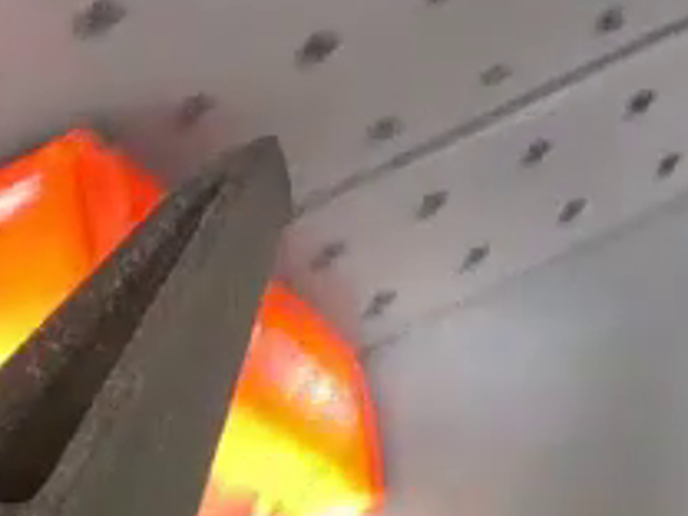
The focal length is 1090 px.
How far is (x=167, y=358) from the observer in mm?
101

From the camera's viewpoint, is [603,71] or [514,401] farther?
[514,401]

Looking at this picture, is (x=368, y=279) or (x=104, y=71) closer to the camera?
(x=104, y=71)

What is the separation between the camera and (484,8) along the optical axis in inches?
7.60

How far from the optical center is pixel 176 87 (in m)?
0.20

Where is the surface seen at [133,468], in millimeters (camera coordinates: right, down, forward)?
(-16, 17, 95)

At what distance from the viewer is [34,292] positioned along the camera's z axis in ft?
0.59

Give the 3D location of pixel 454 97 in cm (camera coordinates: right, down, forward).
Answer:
(2.2, -3.1, 20.9)

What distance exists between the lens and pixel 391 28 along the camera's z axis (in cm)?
19.3

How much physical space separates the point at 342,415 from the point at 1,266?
8.3 centimetres

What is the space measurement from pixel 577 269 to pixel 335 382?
6.1 cm

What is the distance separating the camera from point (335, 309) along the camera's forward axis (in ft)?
0.83

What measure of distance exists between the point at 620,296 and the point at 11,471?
177 millimetres

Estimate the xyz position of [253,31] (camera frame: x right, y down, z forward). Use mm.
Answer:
(-14, -38, 189)

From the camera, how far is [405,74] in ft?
0.66

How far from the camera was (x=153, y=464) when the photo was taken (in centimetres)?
9.9

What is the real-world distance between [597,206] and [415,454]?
0.07 metres

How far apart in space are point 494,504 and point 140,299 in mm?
150

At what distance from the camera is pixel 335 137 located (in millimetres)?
211

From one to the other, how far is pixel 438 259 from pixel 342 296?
2.3 centimetres
